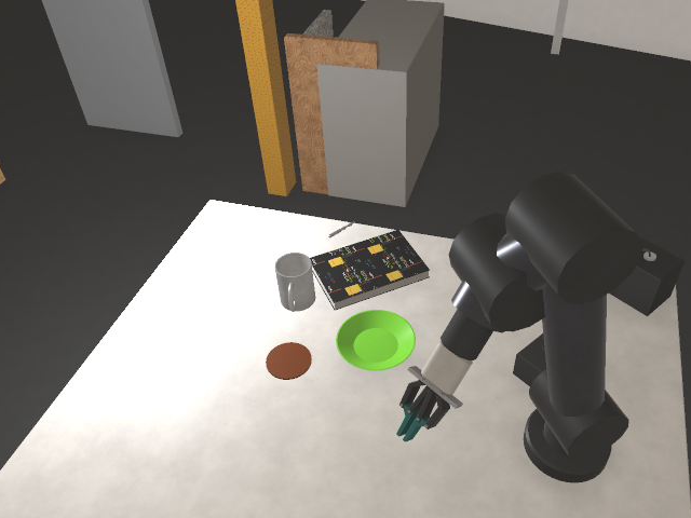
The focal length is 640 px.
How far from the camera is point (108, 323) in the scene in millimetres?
2330

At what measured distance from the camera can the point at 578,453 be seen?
1.017 meters

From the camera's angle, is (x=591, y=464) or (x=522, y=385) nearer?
(x=591, y=464)

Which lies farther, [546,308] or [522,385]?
[522,385]

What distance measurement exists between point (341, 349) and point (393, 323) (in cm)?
12.8

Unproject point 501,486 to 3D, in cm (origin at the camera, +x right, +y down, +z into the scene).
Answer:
(26.2, 38.1, 107.4)

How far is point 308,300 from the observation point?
1.389 metres

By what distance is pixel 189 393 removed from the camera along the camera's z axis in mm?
1252

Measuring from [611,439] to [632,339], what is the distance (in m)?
0.331

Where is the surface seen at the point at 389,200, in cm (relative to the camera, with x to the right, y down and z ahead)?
(18.6, -25.1, 273.1)

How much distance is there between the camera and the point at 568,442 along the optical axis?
0.990m

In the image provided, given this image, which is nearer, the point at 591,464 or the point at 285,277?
the point at 591,464

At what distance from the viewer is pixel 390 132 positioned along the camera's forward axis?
250.5cm

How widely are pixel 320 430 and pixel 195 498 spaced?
0.242 metres

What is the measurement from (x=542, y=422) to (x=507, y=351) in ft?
0.636

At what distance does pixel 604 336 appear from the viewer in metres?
0.864

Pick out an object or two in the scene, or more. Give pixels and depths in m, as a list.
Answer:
- mug [295,287]: 1.349 m
- coaster [288,360]: 1.293 m
- plate [376,340]: 1.319 m
- book [368,269]: 1.449 m

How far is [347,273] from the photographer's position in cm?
144.3
